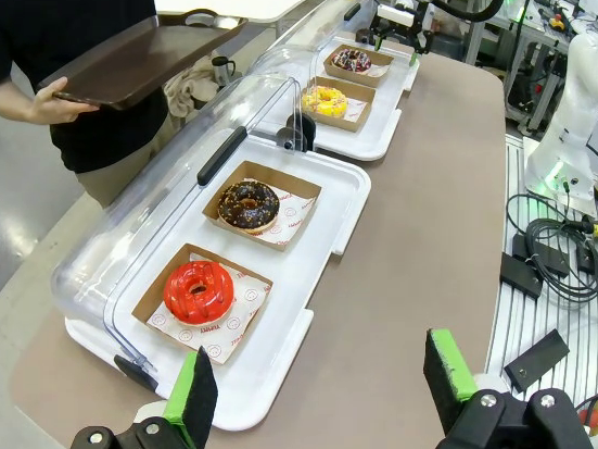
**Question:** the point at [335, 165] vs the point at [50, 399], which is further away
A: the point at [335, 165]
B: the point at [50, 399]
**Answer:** A

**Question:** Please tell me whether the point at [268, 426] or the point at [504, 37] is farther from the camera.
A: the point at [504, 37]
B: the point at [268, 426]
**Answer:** A

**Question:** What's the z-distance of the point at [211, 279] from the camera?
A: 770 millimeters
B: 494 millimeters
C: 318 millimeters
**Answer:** B

